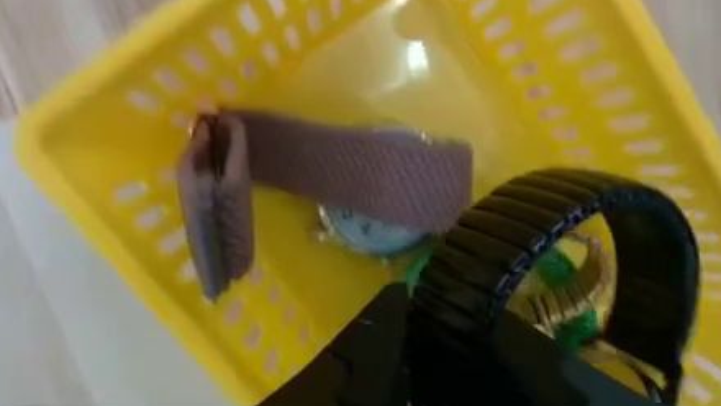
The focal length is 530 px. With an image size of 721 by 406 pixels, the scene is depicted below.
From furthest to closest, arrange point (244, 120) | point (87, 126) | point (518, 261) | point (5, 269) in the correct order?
1. point (5, 269)
2. point (244, 120)
3. point (87, 126)
4. point (518, 261)

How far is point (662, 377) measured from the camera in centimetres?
10.8

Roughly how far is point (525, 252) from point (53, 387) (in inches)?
5.85

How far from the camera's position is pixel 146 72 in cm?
10.3

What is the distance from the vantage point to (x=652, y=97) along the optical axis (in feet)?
0.38

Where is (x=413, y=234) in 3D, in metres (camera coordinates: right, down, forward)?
(0.015, 0.009, 0.145)

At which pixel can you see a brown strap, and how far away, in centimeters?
(331,164), 13.2 centimeters

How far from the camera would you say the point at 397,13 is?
15.7cm

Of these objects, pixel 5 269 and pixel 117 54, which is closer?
pixel 117 54

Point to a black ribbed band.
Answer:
(562, 261)

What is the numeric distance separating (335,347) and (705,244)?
106mm

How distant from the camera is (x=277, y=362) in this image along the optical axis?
0.12m

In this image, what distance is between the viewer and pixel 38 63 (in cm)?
15.0

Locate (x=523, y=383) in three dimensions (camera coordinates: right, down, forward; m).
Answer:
(0.020, 0.022, 0.064)

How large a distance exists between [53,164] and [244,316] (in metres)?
0.05

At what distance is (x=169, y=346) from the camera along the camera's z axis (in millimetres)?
161

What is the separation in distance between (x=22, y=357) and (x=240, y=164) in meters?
0.11

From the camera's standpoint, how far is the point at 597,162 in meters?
0.15

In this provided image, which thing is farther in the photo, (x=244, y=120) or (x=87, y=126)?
(x=244, y=120)
